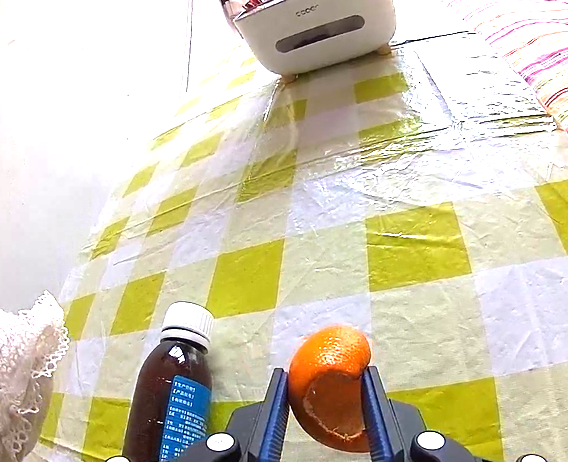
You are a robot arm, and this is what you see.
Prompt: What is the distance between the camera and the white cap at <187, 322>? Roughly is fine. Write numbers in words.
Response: Seven inches.

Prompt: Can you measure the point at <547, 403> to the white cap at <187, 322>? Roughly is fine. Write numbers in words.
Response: Seven inches.

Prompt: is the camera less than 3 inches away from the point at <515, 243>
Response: No.

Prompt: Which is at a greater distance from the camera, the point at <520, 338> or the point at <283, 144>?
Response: The point at <283, 144>.

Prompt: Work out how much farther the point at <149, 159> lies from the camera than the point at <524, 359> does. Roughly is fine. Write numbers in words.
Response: Sixteen inches.

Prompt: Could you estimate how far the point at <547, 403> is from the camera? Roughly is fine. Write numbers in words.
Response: Four inches.

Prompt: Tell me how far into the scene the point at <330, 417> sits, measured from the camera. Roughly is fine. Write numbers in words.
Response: Four inches.

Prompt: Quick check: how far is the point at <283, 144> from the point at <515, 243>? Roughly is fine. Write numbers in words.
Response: Nine inches.

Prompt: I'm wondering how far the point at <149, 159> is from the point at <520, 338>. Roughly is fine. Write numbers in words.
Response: Twenty-one inches.

